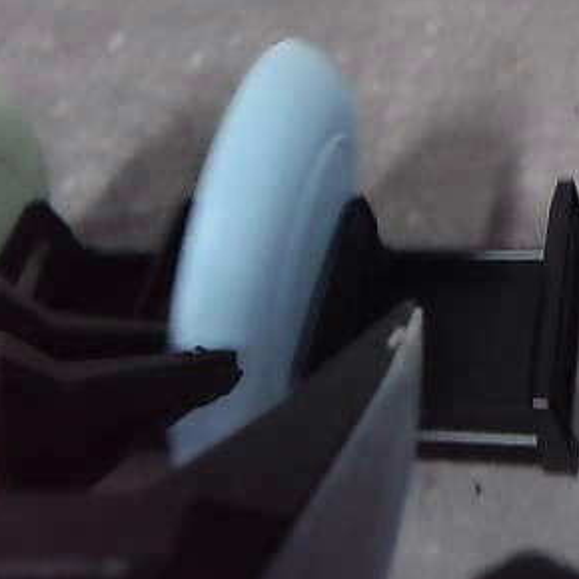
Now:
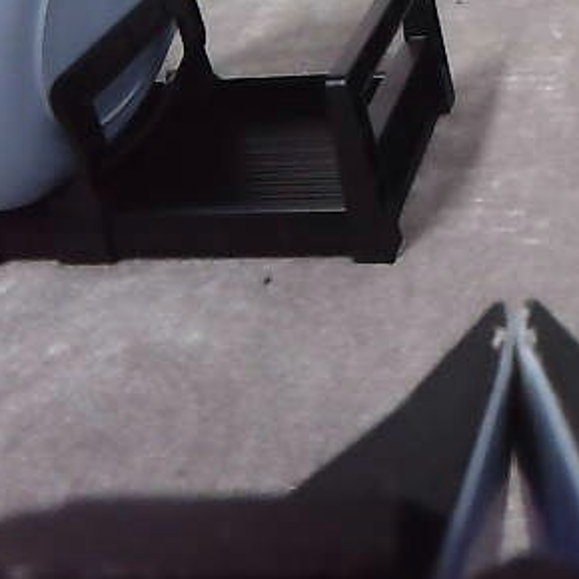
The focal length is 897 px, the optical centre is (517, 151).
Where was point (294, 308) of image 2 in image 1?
[507, 525]
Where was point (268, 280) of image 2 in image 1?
[478, 489]
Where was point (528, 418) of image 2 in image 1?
on the gripper
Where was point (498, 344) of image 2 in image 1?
on the gripper
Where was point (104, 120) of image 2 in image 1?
hidden
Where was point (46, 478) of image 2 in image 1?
out of view
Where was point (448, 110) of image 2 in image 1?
out of view
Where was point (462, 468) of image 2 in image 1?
on the gripper
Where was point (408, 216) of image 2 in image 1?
out of view
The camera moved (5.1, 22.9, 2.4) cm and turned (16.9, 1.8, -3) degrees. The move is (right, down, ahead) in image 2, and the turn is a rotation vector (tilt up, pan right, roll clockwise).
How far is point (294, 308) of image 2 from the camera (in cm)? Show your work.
Match in image 1: (507, 525)
Lens distortion: small
Corrected for the turn = (507, 525) rotated by (-16.9, -1.8, 3) degrees = (442, 890)
Disparity in y = 890 - 308 = 582 px
Pixels from centre = 890 - 151 = 739 px
Depth = (focal length * move down - pixels from centre * move ahead) / disparity = (897 * 22.9 - 739 * 2.4) / 582 = (20541.3 - 1773.6) / 582 = 18767.7 / 582 = 32.2 cm
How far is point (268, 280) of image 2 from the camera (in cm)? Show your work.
Match in image 1: (478, 489)
Lens distortion: small
Corrected for the turn = (478, 489) rotated by (-16.9, -1.8, 3) degrees = (411, 838)
Disparity in y = 838 - 280 = 558 px
Pixels from centre = 838 - 151 = 687 px
Depth = (focal length * move down - pixels from centre * move ahead) / disparity = (897 * 22.9 - 687 * 2.4) / 558 = (20541.3 - 1648.8) / 558 = 18892.5 / 558 = 33.9 cm
